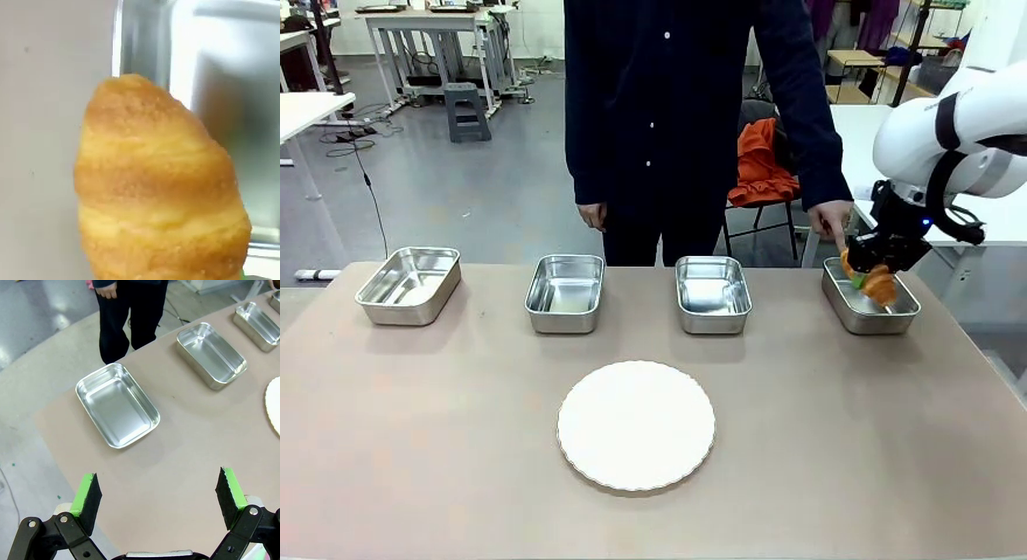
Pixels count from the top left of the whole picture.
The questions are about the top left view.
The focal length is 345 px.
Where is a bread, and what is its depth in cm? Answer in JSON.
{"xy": [161, 235], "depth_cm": 9.0}
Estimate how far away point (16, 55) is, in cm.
19.9
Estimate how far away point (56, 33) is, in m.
0.19
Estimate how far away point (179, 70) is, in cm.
18.8
